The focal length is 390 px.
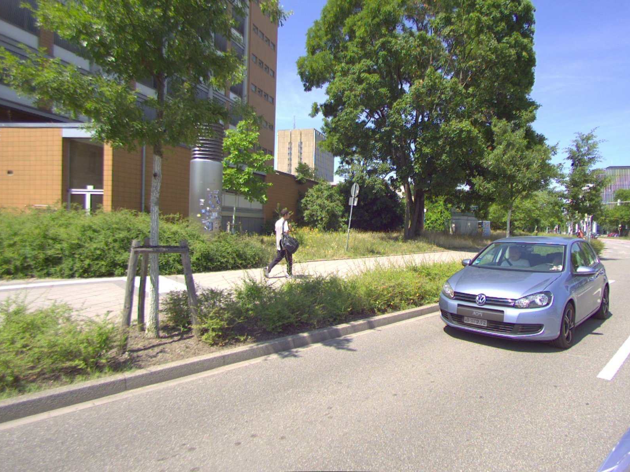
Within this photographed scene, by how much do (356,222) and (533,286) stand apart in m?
31.0

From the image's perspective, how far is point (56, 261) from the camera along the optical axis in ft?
30.1

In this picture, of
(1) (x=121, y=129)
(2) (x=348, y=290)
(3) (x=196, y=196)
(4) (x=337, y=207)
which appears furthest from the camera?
(4) (x=337, y=207)

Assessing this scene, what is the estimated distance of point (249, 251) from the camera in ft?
38.6

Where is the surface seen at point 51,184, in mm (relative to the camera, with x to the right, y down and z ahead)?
(-11241, -2129, 17168)

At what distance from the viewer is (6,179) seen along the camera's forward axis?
17763mm

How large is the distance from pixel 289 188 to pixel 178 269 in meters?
21.2

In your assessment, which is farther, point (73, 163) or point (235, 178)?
point (73, 163)

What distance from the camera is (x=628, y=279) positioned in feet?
40.0

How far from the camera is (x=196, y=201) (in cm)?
1143

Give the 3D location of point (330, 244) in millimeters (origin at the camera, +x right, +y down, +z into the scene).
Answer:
(707, 351, 17084)

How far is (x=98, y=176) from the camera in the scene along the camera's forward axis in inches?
744

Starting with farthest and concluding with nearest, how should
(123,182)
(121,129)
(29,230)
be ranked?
(123,182)
(29,230)
(121,129)

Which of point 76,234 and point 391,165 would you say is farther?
point 391,165

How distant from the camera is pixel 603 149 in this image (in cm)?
2018

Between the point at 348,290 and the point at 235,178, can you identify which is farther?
the point at 235,178

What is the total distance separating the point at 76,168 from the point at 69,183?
769mm

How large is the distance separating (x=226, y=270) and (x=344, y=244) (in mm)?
7489

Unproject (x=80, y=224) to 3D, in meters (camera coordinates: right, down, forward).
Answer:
(-5.67, -0.28, 9.69)

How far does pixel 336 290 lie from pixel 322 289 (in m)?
0.26

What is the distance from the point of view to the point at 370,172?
78.1 feet

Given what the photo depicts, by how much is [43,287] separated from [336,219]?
25.4m

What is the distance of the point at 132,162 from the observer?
683 inches
